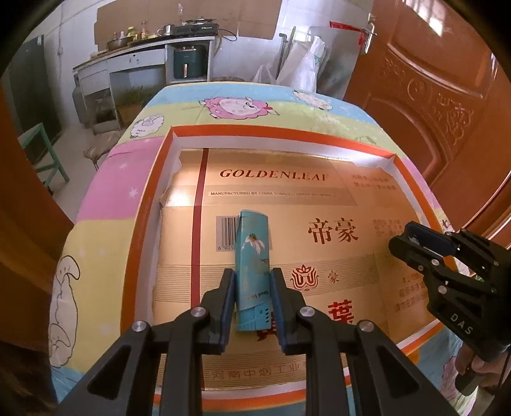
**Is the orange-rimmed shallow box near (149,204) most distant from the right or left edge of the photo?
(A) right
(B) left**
(A)

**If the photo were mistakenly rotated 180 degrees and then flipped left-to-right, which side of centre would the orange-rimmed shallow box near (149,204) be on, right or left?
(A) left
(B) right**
(A)

